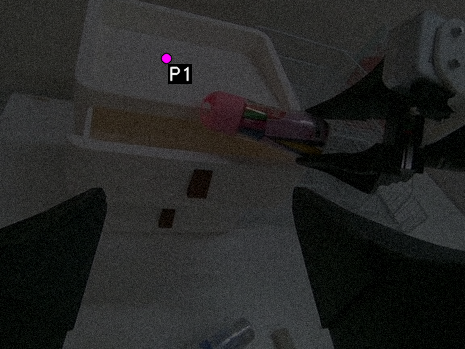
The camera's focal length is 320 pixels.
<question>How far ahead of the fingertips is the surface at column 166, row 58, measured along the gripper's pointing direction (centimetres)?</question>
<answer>Around 28.9 centimetres.</answer>
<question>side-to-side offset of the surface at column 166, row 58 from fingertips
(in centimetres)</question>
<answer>Left by 5.0 centimetres.</answer>
